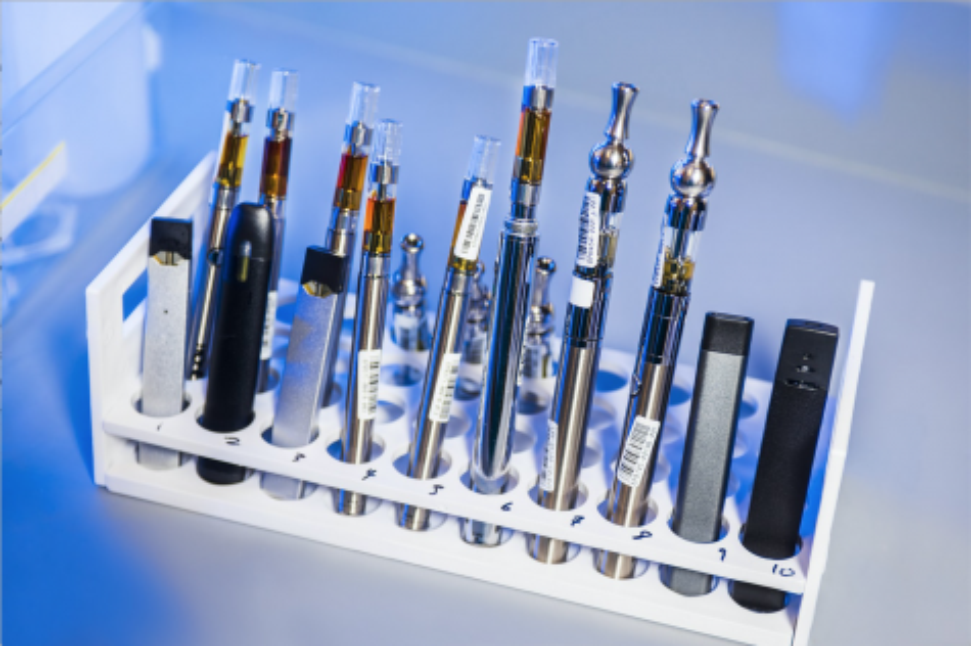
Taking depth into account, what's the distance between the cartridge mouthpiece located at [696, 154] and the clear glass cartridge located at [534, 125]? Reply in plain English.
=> My estimate is 0.048 m.
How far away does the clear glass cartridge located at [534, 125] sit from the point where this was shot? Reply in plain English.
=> 0.536 m.
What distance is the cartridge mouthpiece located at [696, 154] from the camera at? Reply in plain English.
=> Roughly 0.523 m.
